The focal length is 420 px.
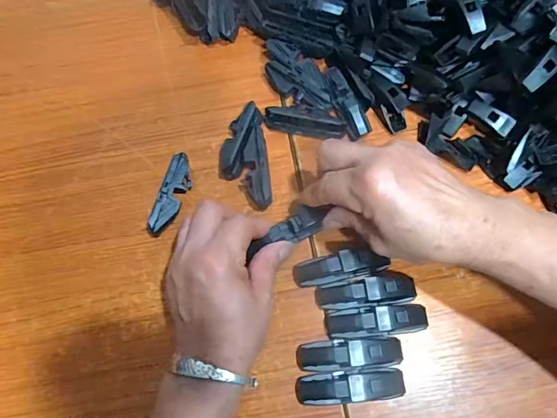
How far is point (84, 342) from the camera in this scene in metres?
0.333

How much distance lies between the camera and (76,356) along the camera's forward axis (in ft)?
1.080

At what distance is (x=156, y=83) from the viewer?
419mm

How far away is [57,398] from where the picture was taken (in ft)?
1.055

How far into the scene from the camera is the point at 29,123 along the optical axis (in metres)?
0.412

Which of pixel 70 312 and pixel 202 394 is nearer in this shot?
pixel 202 394

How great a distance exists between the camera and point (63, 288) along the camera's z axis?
352 mm

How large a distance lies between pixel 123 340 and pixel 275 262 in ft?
0.446

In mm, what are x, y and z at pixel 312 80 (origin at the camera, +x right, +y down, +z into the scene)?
(32, -119, 388)

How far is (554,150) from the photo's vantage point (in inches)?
14.03

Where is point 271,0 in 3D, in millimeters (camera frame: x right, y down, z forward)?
(-7, -207, 420)

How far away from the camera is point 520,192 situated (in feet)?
1.198

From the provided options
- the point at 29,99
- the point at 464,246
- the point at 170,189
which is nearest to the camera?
the point at 464,246

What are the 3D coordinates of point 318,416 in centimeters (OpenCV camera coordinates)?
(3.0, 15.2, 30.9)

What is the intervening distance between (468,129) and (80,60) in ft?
1.288

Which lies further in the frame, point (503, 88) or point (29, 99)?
point (29, 99)

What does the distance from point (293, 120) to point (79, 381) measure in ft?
0.908

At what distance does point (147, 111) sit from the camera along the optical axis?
0.409m

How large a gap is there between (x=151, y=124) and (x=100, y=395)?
23.8cm

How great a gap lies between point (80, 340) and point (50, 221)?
112mm

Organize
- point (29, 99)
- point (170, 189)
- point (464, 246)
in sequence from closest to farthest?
point (464, 246)
point (170, 189)
point (29, 99)

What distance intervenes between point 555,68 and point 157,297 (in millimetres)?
366

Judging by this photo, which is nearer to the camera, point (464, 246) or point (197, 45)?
point (464, 246)
